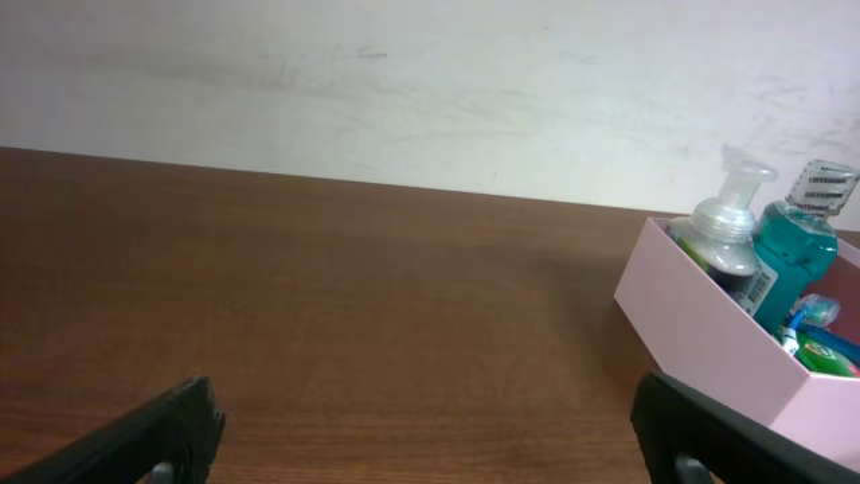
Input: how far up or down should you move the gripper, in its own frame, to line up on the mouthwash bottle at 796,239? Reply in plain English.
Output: It's 6.5 cm down in the gripper's frame.
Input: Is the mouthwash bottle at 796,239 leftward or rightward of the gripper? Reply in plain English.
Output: Right.
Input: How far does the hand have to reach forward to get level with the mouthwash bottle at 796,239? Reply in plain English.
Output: Looks like 21.4 cm.
